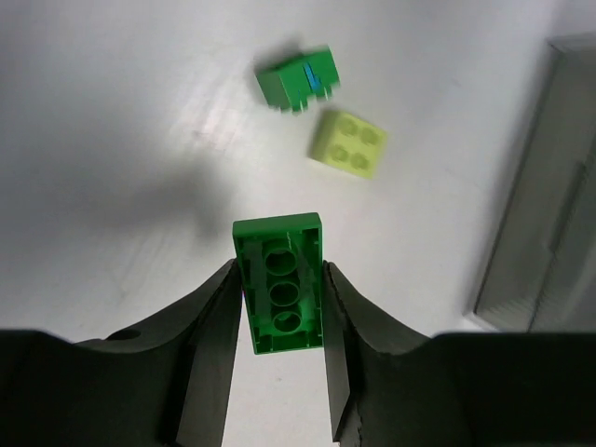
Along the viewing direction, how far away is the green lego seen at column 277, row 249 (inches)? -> Approximately 5.1 in.
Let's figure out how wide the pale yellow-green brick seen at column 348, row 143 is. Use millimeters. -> Looks like 44 mm.
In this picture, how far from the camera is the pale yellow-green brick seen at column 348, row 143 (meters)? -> 0.222 m or so.
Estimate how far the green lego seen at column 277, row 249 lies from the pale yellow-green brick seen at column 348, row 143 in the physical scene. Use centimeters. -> About 11.6 cm apart.
